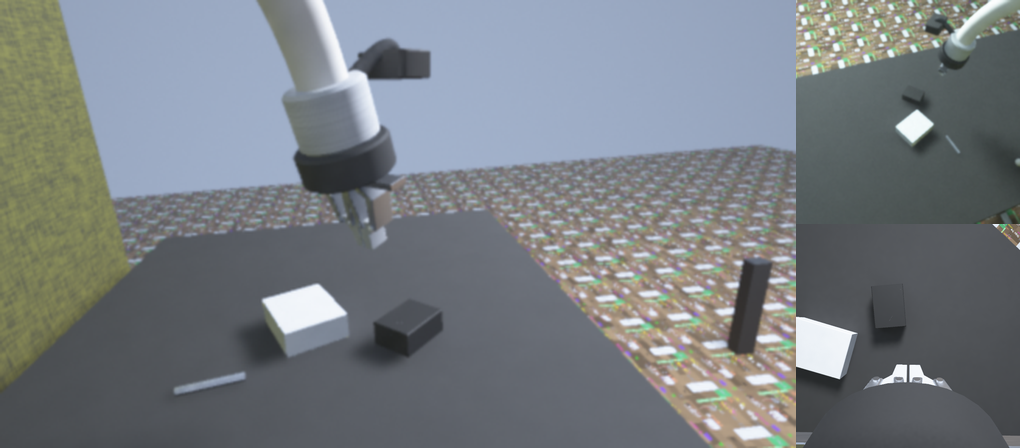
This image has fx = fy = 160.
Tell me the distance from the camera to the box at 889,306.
24.7 cm
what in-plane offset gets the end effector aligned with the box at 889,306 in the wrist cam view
3.0 cm to the left, 3.9 cm up
